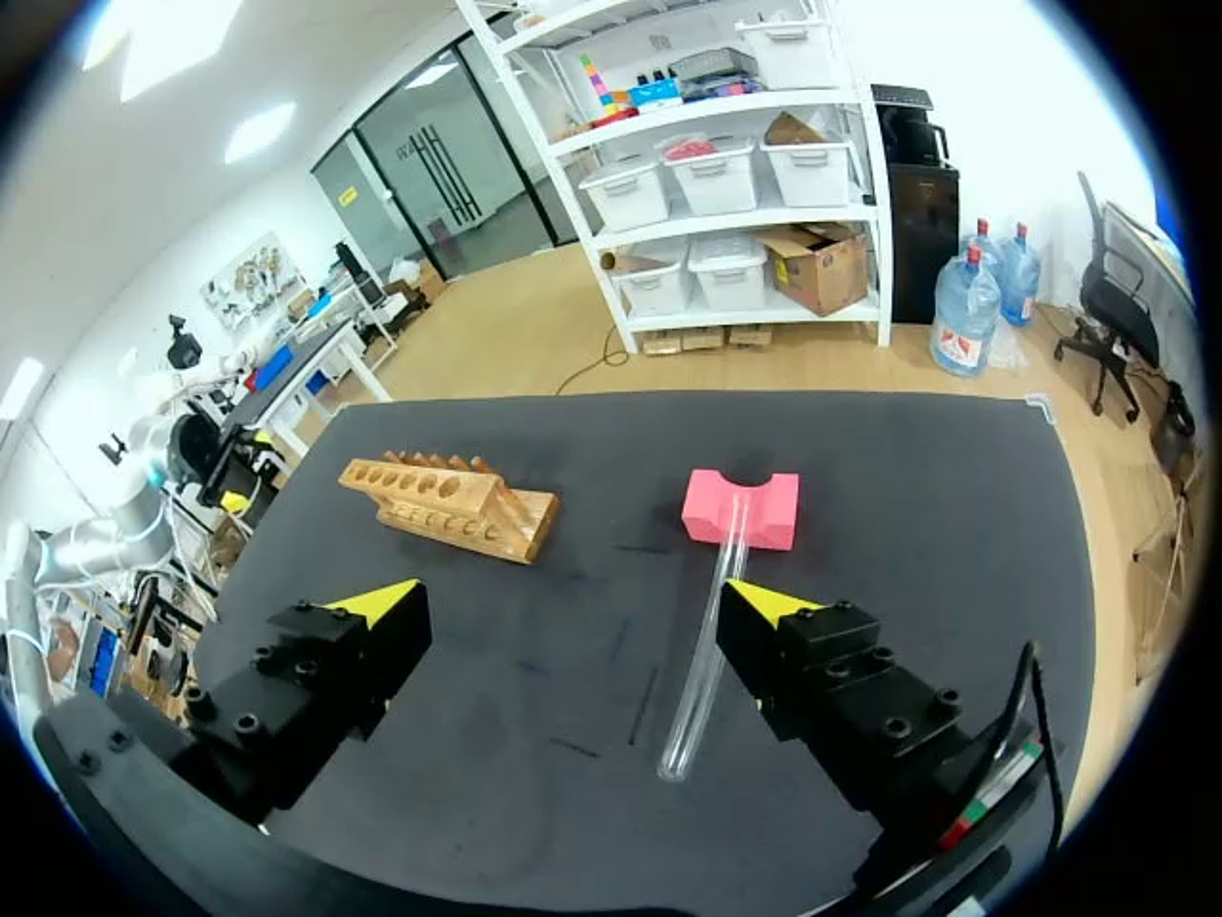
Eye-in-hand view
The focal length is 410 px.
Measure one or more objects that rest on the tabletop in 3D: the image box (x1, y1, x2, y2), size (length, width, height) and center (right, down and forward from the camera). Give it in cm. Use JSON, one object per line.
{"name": "pink foam block", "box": [682, 470, 800, 550], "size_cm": [7.9, 4.3, 4.1], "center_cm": [9.7, 4.0, 28.3]}

